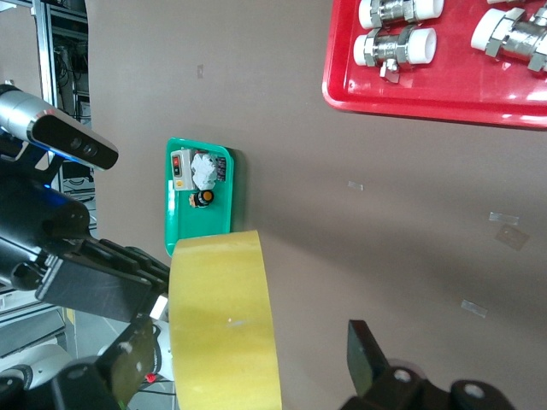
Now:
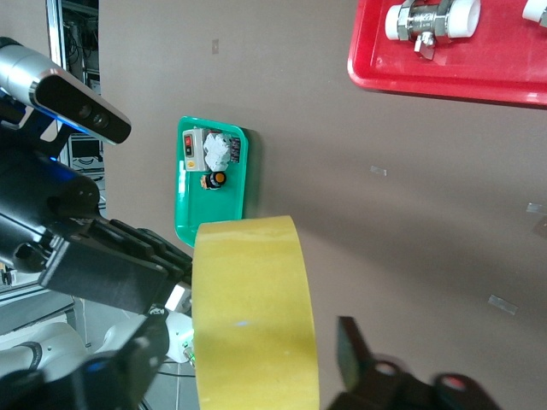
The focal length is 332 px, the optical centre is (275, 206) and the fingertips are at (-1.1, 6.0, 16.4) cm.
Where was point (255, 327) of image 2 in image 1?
[223, 325]
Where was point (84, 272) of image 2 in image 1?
[76, 287]
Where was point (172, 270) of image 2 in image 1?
[156, 282]
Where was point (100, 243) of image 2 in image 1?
[90, 260]
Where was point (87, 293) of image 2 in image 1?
[79, 305]
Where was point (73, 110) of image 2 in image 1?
[65, 143]
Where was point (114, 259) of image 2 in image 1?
[104, 274]
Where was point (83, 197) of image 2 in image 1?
[74, 220]
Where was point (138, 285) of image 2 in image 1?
[124, 296]
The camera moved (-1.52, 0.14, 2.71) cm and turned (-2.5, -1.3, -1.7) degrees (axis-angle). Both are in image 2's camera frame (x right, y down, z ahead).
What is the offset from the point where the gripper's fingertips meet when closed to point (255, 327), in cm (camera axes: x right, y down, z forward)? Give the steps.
Match in image 1: (223, 325)
Lens distortion: small
With the camera's turn undone = (223, 325) rotated by (2.5, 1.3, 1.7) degrees = (228, 307)
Parallax in x = 228 − 255 = -27 px
Pixels from centre = 228 − 275 = -47 px
Depth = (focal length × move right − pixels from centre × move ahead) ÷ parallax = (332 × (-1.52) − (-47) × 2.71) ÷ (-27) = (-504.64 − (-127.37)) ÷ (-27) = -377.27 ÷ (-27) = 14.0 cm
Right of the camera = (x − centre x) × depth ÷ focal length = (255 − 275) × 14.0 ÷ 332 = -0.8 cm
Down from the camera = (y − centre y) × depth ÷ focal length = (327 − 206) × 14.0 ÷ 332 = 5.1 cm
From the fingertips = (right, down, depth) − fingertips = (-0.8, 5.1, 14.0) − (-1.1, 6.0, 16.4) = (0.3, -0.9, -2.4) cm
Is that point where the fingertips would close? maybe
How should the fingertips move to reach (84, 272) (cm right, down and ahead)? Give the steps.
Match in image 1: (76, 287)
Lens distortion: small
With the camera's turn undone = (76, 287) rotated by (2.5, 1.3, 1.7) degrees = (86, 265)
Parallax in y = 265 − 272 = -7 px, too small to triangulate
Depth ≈ 19.0 cm
Right of the camera ≈ -11.1 cm
Down from the camera ≈ 3.9 cm
From the fingertips = (right, down, depth) − fingertips = (-11.1, 3.9, 19.0) − (-1.1, 6.0, 16.4) = (-10.0, -2.1, 2.6) cm
Is that point where the fingertips would close? no
